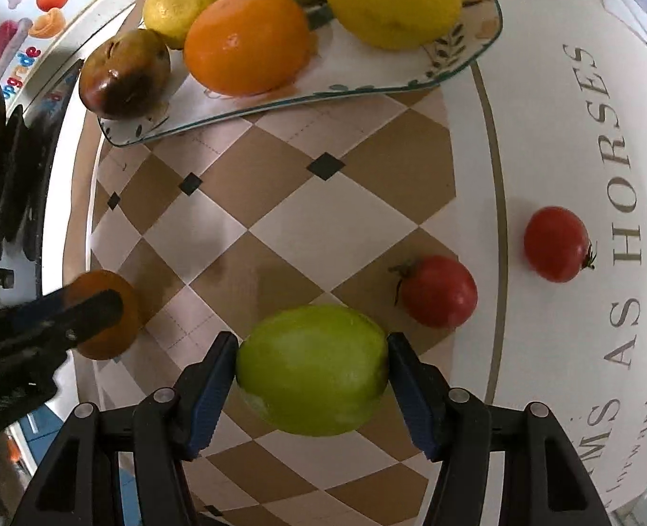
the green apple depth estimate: 0.089 meters
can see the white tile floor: no
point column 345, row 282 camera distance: 0.124 meters
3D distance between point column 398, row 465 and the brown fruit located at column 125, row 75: 0.241 meters
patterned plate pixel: column 360, row 82
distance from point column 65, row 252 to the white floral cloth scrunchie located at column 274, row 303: not in frame
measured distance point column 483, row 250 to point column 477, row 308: 0.024 meters
